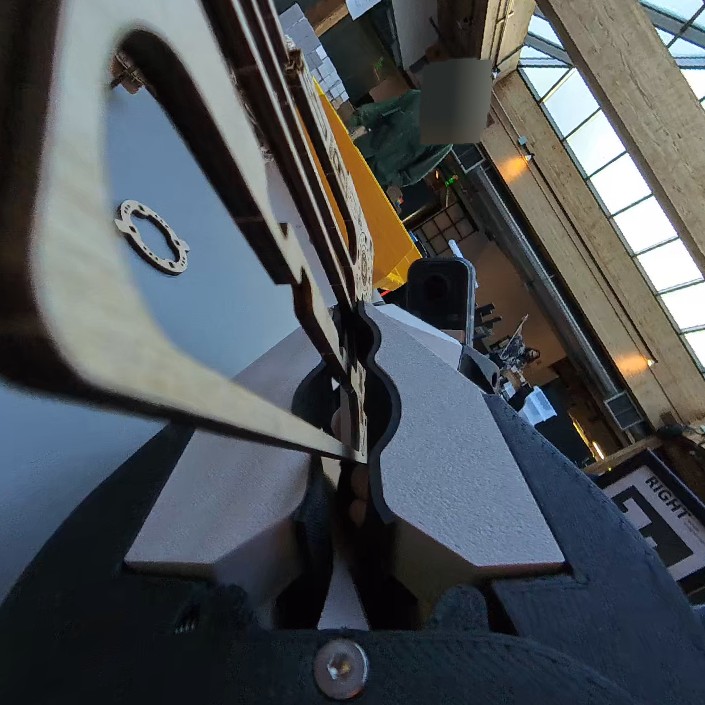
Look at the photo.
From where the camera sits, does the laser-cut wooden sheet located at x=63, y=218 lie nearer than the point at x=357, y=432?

yes

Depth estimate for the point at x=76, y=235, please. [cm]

3.2 cm

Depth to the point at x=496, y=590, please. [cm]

6.2 cm

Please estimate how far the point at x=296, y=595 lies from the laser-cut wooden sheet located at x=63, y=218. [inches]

6.7 in

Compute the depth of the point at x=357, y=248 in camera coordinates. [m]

0.144 m

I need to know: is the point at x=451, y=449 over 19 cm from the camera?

no

